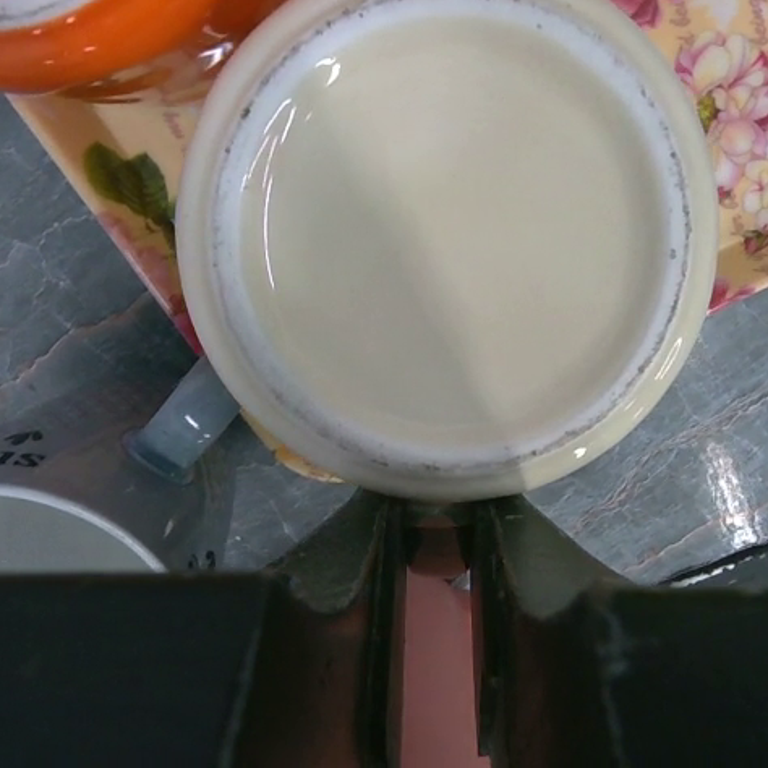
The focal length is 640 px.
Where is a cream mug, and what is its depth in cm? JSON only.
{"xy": [449, 208], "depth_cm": 9.2}
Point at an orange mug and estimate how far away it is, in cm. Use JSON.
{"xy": [96, 46], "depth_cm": 8.7}
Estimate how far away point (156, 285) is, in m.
0.171
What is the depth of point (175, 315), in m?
0.175
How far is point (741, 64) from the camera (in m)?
0.170
